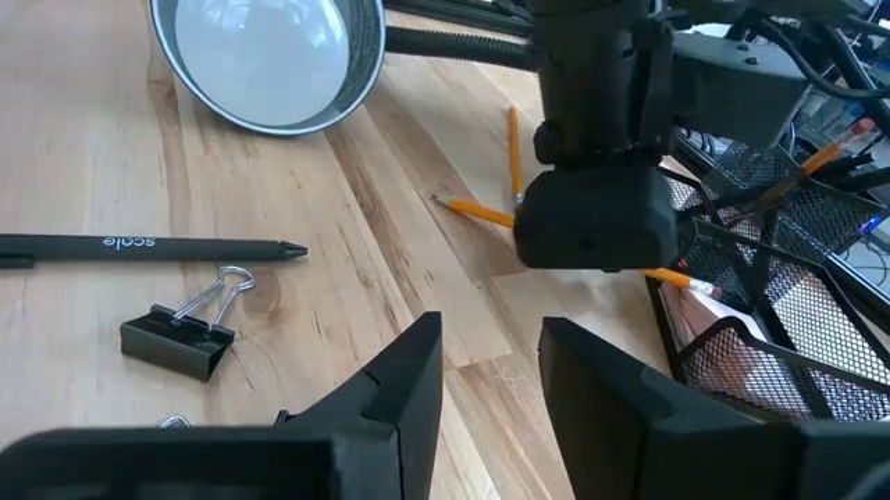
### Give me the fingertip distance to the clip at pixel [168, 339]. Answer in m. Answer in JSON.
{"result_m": 0.125}

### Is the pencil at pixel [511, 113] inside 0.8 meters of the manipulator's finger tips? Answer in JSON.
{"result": true}

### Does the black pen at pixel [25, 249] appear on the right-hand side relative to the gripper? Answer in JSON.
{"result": false}

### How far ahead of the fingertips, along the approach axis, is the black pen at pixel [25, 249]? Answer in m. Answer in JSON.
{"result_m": 0.065}

